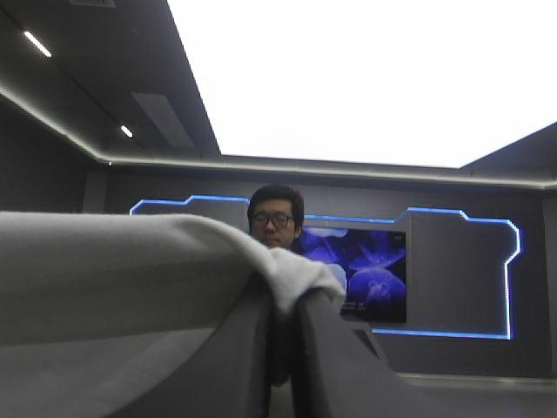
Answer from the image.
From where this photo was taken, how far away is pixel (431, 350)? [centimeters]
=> Approximately 167.1cm
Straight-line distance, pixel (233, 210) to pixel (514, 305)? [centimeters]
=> Approximately 117.3cm
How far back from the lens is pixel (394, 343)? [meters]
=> Approximately 1.680m
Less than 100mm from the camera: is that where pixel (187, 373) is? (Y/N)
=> Y
